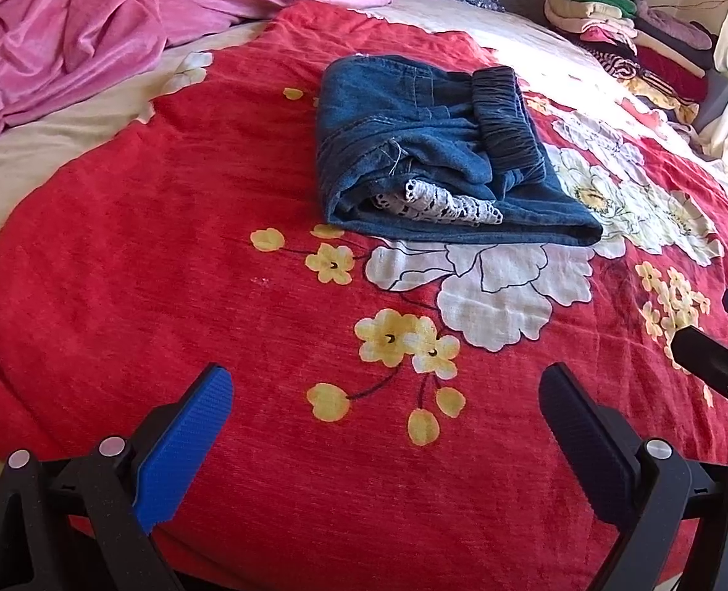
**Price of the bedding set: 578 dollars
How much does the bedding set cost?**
578 dollars

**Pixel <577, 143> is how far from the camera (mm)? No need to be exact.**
It's 345 mm away.

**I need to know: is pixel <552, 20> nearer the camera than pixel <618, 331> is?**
no

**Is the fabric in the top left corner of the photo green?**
No, the fabric in the top left corner is pink.

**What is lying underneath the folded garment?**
The folded garment is lying on a floral-patterned cloth.

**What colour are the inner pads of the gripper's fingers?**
Blue

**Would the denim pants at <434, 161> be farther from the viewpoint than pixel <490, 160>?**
no

